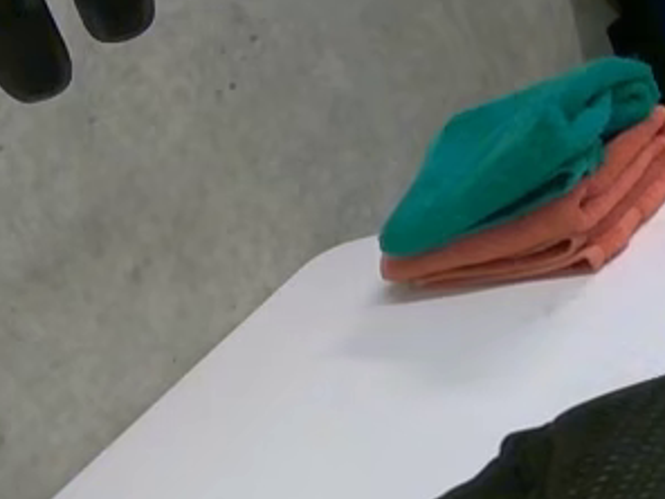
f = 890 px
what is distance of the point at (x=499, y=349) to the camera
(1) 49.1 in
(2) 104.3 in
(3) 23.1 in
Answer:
(3)
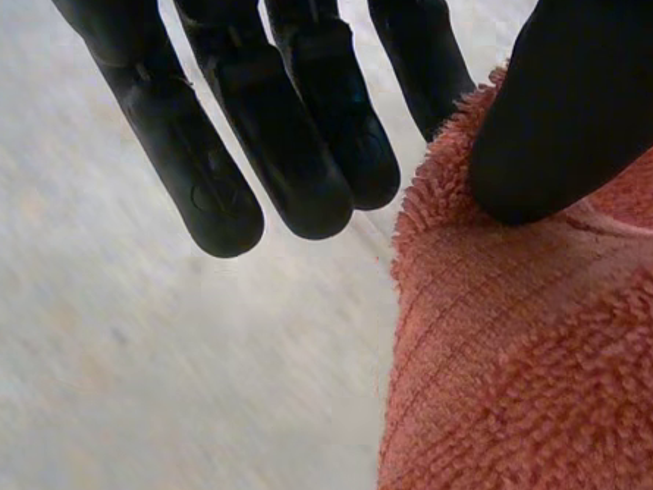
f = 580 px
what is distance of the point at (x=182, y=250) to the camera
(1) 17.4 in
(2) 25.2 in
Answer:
(2)
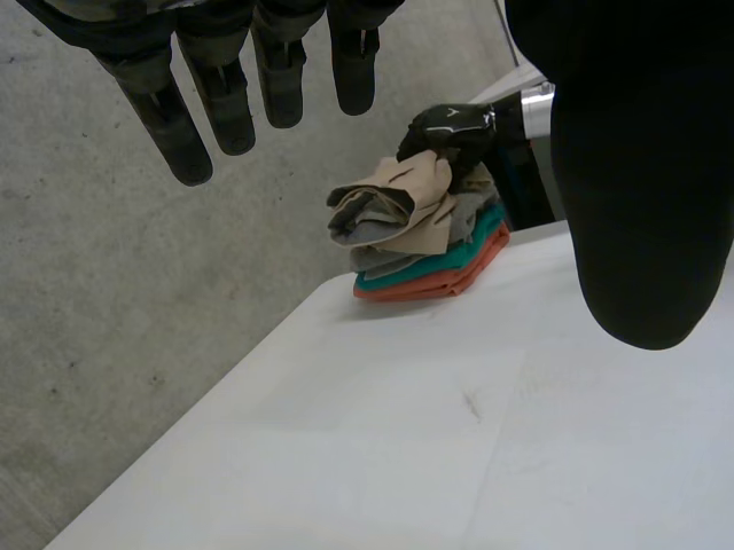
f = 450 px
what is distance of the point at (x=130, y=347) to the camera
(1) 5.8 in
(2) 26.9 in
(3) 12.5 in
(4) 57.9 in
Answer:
(2)
